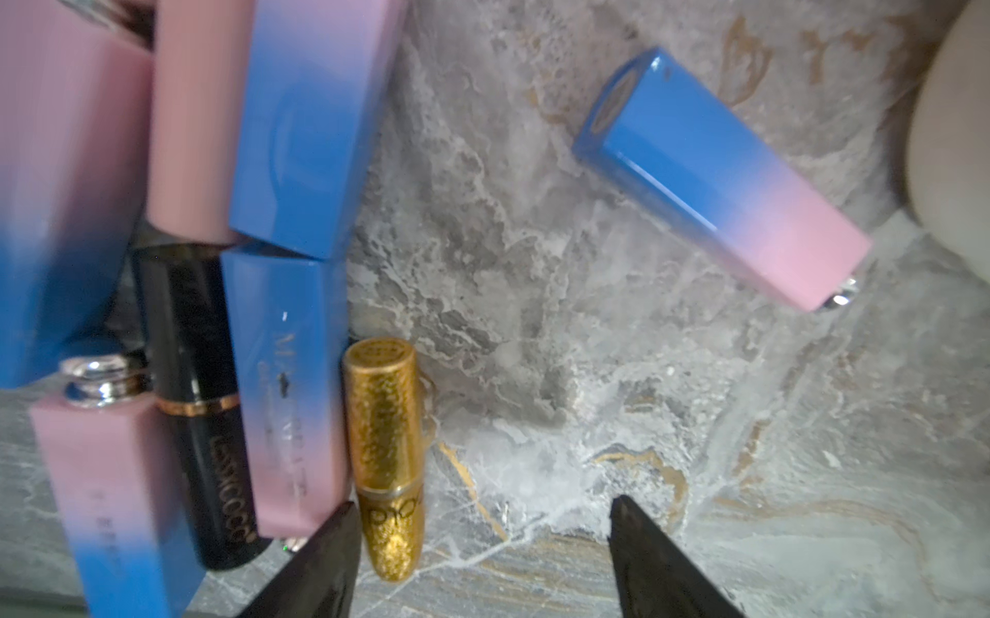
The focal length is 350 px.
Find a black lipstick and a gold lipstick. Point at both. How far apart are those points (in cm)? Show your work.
Black lipstick: pixel (204, 428), depth ≈ 7.7 cm
Gold lipstick: pixel (386, 455), depth ≈ 8.3 cm
Offset across the image ≈ 4.0 cm
Depth offset = 8.3 - 7.7 = 0.6 cm
Straight-line distance = sqrt(offset across the image^2 + depth offset^2) = sqrt(4.0^2 + 0.6^2) = 4.0 cm
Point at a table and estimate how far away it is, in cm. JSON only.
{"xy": [590, 375], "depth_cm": 10.6}
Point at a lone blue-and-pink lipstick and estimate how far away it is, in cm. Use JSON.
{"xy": [718, 176], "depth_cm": 7.1}
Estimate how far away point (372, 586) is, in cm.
12.5
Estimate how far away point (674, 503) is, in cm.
12.9
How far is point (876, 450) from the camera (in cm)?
13.2
